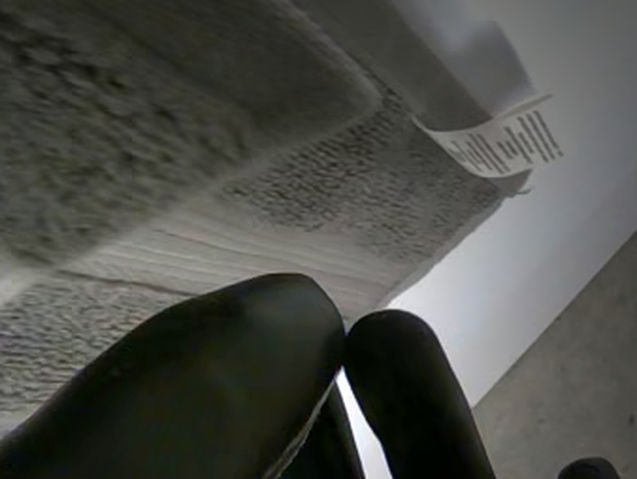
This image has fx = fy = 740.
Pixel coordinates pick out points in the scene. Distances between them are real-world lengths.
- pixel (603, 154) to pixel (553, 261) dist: 11 centimeters
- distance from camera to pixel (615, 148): 42 centimeters
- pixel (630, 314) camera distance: 58 centimeters
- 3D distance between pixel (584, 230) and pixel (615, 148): 10 centimeters
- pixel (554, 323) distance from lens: 61 centimeters
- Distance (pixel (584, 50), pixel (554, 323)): 34 centimeters
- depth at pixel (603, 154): 41 centimeters
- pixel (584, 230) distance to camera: 50 centimeters
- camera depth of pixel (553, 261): 50 centimeters
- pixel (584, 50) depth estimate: 32 centimeters
